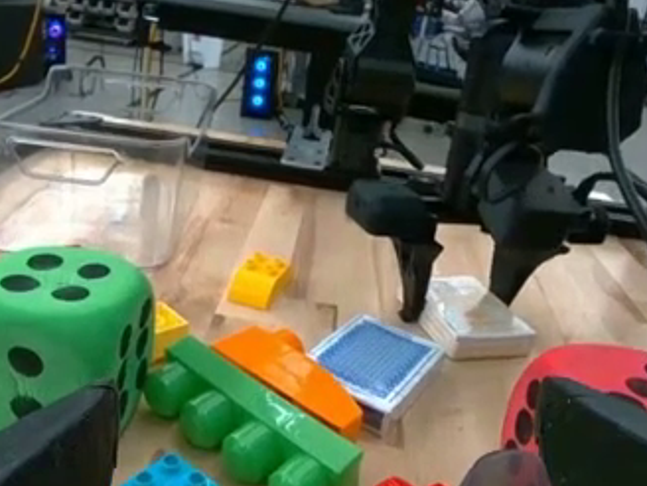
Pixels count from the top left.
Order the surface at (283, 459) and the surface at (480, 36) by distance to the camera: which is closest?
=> the surface at (283, 459)
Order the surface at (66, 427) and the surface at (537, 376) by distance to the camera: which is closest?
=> the surface at (66, 427)
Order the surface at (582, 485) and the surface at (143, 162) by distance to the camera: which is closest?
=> the surface at (582, 485)
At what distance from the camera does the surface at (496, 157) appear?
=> Roughly 16.6 inches.
